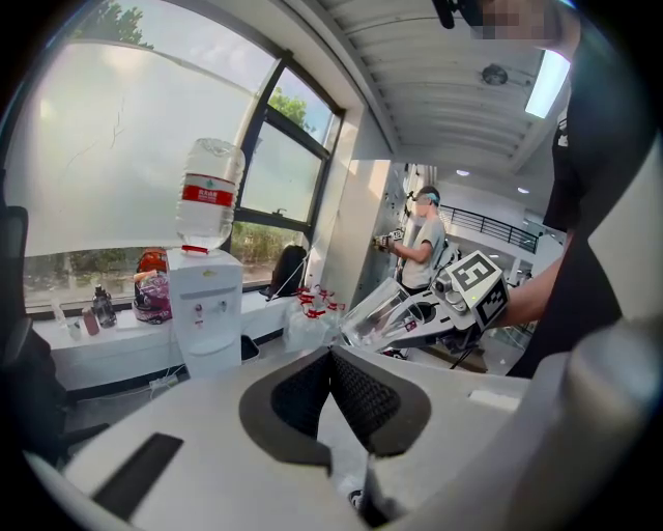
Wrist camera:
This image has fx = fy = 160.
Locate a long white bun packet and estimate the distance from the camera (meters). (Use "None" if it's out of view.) None
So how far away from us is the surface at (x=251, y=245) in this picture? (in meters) 1.35 m
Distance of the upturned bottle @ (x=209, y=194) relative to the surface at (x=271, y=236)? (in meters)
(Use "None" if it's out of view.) 1.06 m
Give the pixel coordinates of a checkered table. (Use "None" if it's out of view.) None
